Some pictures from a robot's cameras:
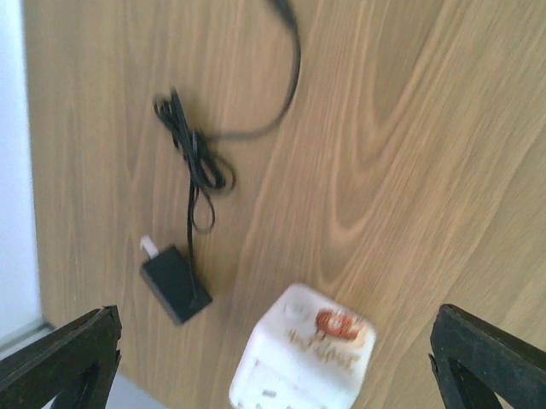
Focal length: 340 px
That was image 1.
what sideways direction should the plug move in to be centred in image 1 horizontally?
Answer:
right
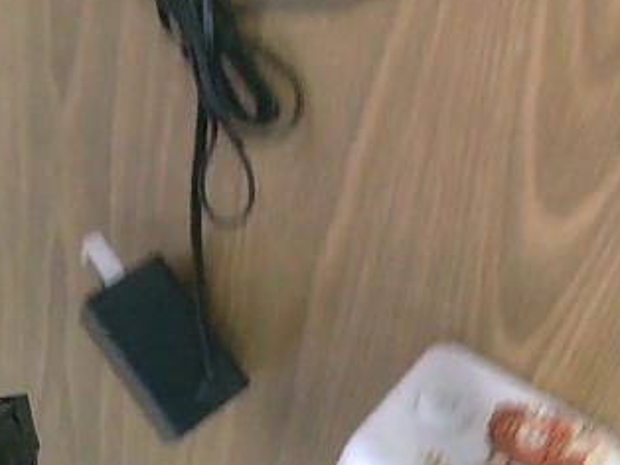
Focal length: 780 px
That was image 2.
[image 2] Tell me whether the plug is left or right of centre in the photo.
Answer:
left
